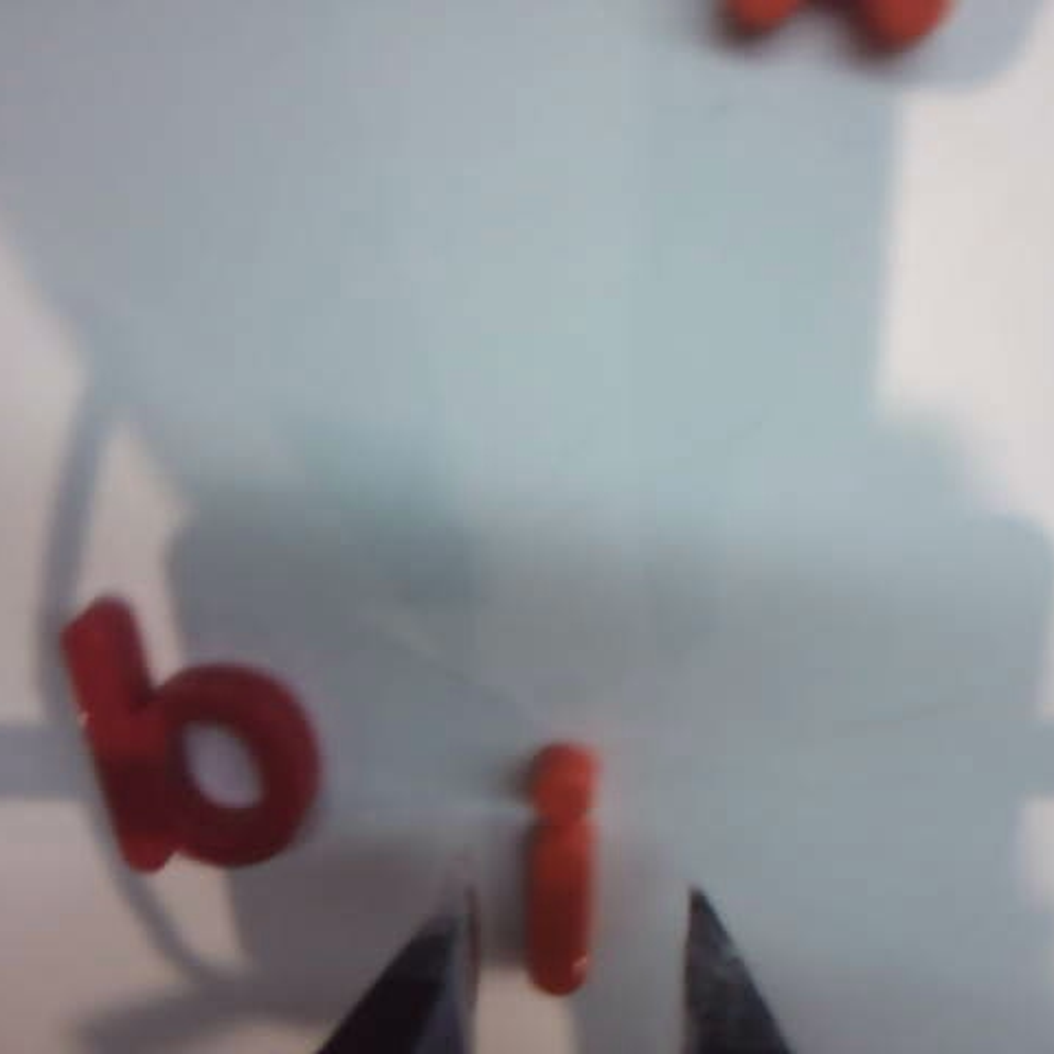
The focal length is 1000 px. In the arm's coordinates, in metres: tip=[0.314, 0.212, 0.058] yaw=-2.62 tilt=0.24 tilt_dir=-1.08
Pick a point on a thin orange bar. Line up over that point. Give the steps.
Thin orange bar: pixel (563, 868)
Spot straight below the gripper: (595, 780)
Error right in the picture ≈ -0.004 m
Error up in the picture ≈ -0.011 m
Picture right, in the arm's axes = (cos(yaw), sin(yaw)) = (cos(-2.62), sin(-2.62)) = (-0.867, -0.498)
Picture up, in the arm's axes = (-sin(yaw), cos(yaw)) = (0.498, -0.867)
Move = error right · picture right + error up · picture up = -0.004 · (-0.867, -0.498) + (-0.011) · (0.498, -0.867) = (-0.002, 0.012) m
Goal = tip + move = (0.314, 0.212) + (-0.002, 0.012) = (0.312, 0.224) m
Distance to move = √((-0.002)² + 0.012²) = 0.012 m
Lined up already (within 0.02 m)? 0.012 < 0.02, so yes
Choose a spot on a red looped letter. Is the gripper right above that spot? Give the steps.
Red looped letter: pixel (185, 758)
Spot straight below the gripper: (595, 780)
Error right in the picture ≈ -0.047 m
Error up in the picture ≈ 0.002 m
Picture right, in the arm's axes = (cos(yaw), sin(yaw)) = (cos(-2.62), sin(-2.62)) = (-0.867, -0.498)
Picture up, in the arm's axes = (-sin(yaw), cos(yaw)) = (0.498, -0.867)
Move = error right · picture right + error up · picture up = -0.047 · (-0.867, -0.498) + 0.002 · (0.498, -0.867) = (0.042, 0.022) m
Goal = tip + move = (0.314, 0.212) + (0.042, 0.022) = (0.356, 0.234) m
Distance to move = √(0.042² + 0.022²) = 0.047 m
Lined up (within 0.02 m)? 0.047 ≥ 0.02, so no
